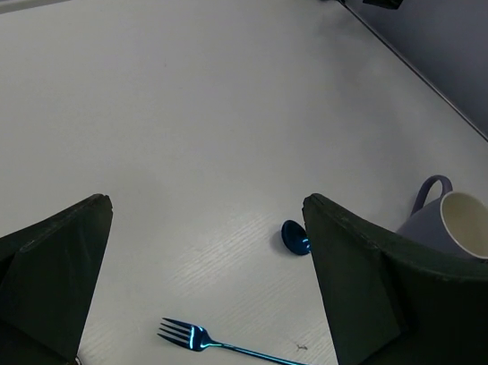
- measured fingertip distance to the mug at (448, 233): 35.8 centimeters.
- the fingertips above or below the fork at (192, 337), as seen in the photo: Above.
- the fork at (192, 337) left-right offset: Left by 2.5 centimeters.
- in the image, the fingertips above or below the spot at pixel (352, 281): Above.
